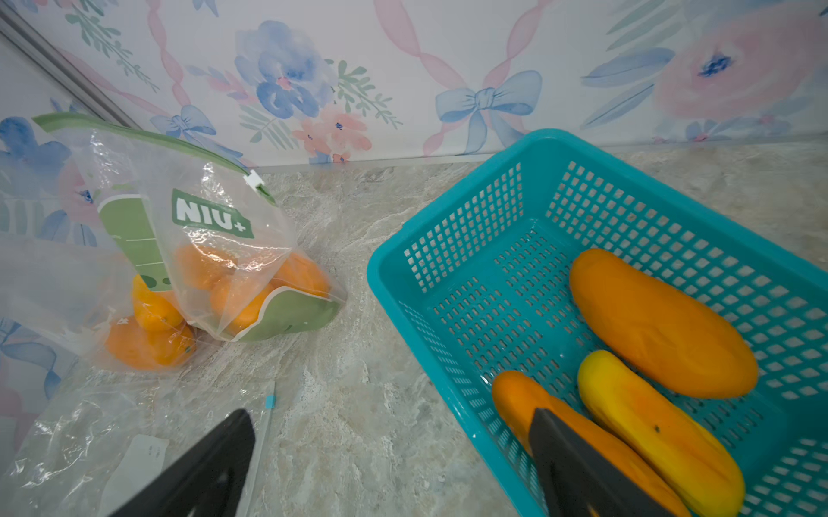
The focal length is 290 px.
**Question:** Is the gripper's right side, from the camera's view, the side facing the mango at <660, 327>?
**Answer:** Yes.

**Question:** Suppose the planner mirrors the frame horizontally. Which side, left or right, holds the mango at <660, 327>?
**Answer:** Left.

